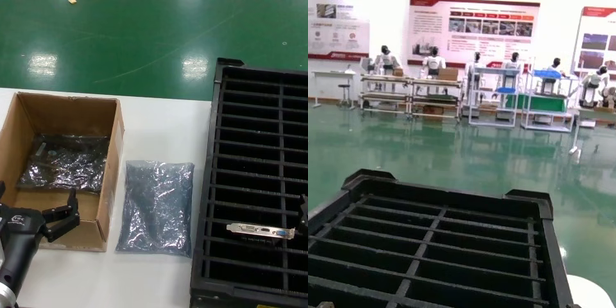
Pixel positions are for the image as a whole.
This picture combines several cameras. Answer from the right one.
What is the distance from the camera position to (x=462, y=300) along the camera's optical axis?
34.2 centimetres

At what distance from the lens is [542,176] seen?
3689 mm

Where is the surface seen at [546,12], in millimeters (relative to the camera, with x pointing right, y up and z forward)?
(1529, 2585, 6242)

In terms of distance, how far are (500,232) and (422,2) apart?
6.607 meters

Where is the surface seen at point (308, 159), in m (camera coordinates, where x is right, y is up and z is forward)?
(-1.695, -0.052, 3.427)

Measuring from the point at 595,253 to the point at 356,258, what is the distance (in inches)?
88.73

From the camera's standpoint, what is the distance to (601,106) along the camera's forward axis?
4.753m

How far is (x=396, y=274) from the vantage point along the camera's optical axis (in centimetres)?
35.3

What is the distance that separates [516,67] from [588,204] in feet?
12.333

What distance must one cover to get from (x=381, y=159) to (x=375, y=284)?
3.374m

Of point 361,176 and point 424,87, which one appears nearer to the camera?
point 361,176

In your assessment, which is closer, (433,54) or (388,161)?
(388,161)

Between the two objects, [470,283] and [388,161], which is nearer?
[470,283]

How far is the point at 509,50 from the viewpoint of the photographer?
6.395m

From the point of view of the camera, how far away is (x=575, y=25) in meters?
6.247

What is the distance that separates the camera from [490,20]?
6317 mm

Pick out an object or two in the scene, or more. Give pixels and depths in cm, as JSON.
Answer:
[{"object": "black container", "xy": [438, 246], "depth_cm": 42.1}]

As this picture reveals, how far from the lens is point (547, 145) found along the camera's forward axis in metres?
5.195
